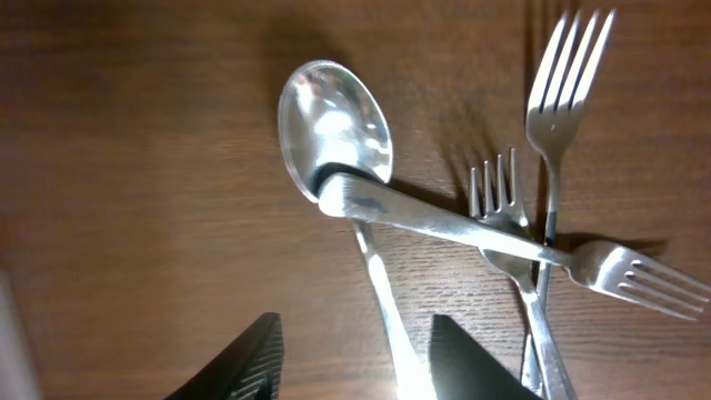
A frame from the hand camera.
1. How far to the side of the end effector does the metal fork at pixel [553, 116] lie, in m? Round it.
Roughly 0.09 metres right.
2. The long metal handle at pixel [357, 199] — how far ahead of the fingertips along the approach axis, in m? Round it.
0.06 metres more.
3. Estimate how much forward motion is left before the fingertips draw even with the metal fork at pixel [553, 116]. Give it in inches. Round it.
The metal fork at pixel [553, 116]: 3 inches.
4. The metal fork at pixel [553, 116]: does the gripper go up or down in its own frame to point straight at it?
You'd move up.
